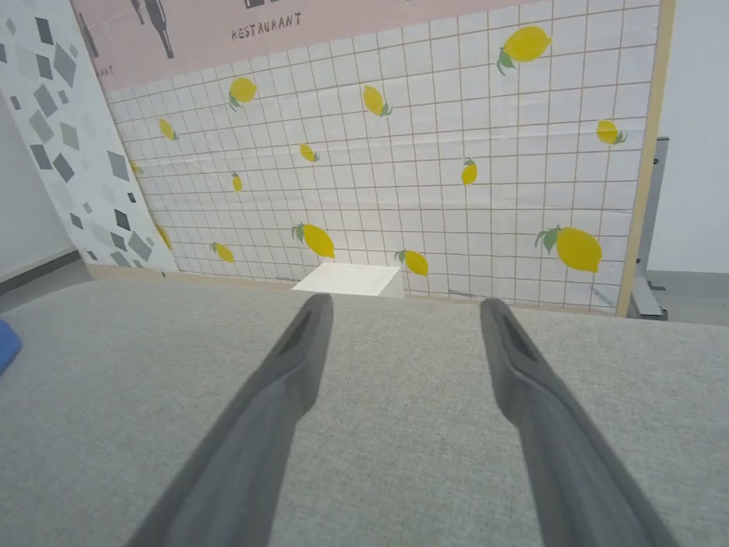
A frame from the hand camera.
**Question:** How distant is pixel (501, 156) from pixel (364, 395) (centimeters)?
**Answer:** 58.9 centimeters

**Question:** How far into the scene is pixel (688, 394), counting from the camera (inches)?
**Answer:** 7.0 inches

